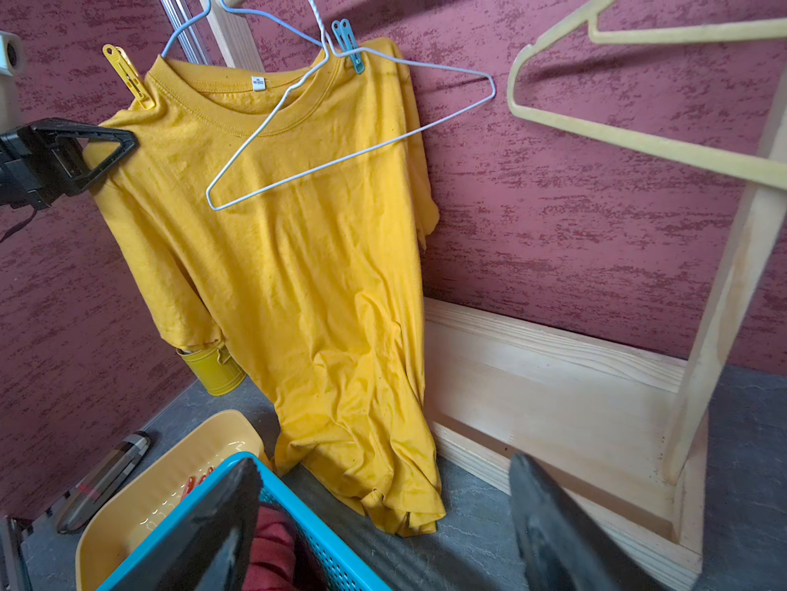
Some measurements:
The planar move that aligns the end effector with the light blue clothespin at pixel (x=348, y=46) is 42 millimeters to the left and 153 millimeters up.
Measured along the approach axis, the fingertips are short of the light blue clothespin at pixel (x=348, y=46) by 408 millimeters.
